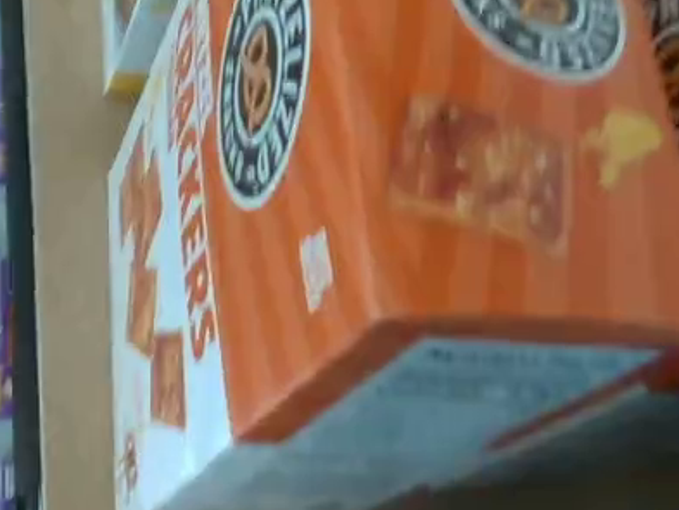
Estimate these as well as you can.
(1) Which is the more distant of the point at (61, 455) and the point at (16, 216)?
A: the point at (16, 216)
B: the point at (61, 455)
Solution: A
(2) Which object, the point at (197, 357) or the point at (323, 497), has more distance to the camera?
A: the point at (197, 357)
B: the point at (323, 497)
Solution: B
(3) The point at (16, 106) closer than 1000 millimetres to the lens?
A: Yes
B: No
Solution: A
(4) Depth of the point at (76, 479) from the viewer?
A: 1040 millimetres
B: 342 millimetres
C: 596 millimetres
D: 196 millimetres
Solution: B
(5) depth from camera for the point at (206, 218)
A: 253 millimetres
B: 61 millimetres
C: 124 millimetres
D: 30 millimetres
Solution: A
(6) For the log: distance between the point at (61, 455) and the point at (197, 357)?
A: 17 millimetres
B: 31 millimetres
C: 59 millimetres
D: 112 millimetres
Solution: D
